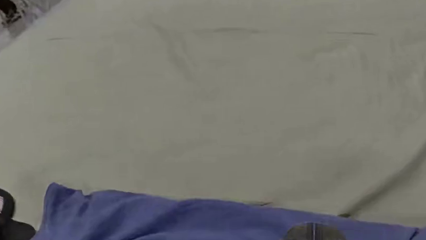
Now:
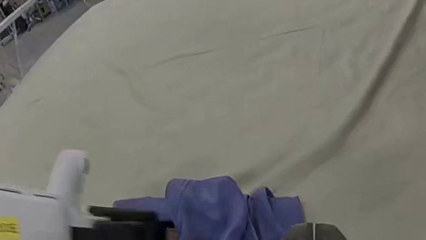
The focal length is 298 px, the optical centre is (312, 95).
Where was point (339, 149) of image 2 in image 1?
[408, 175]
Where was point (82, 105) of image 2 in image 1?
[109, 55]
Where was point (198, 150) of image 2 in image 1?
[245, 141]
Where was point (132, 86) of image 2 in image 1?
[172, 49]
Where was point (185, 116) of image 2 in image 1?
[233, 97]
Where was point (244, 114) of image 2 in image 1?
[303, 111]
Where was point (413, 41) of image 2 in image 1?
out of view
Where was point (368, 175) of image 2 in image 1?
out of view
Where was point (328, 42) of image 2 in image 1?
[398, 54]
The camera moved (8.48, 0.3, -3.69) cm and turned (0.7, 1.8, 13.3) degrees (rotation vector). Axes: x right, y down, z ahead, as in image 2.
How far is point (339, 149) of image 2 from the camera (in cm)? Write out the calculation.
In image 1: (408, 175)
Lens distortion: too large to triangulate
Depth by eye ~ 36.2 cm
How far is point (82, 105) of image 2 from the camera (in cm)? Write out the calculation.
In image 1: (109, 55)
Lens distortion: too large to triangulate
Depth by eye ~ 58.5 cm
